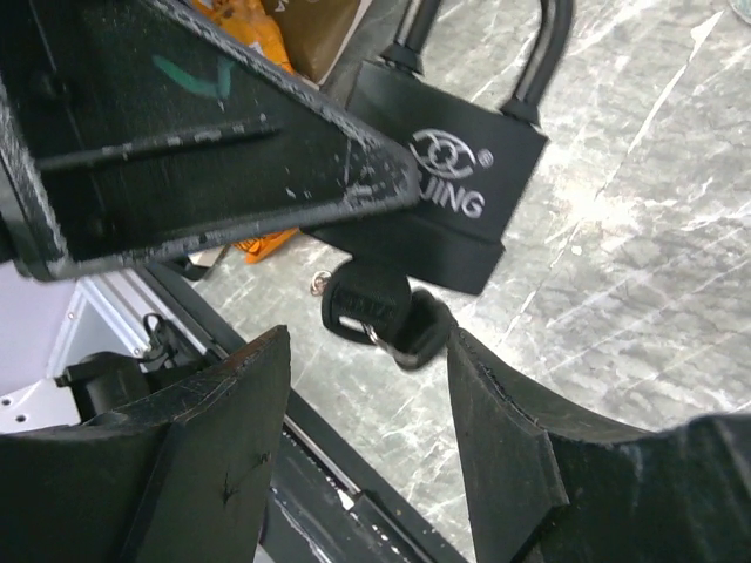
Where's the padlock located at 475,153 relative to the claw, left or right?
right

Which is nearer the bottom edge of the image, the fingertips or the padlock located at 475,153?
the fingertips

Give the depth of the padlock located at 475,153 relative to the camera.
roughly 11.4 cm

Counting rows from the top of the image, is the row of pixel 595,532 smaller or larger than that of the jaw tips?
larger

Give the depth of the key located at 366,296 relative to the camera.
roughly 13.7 cm

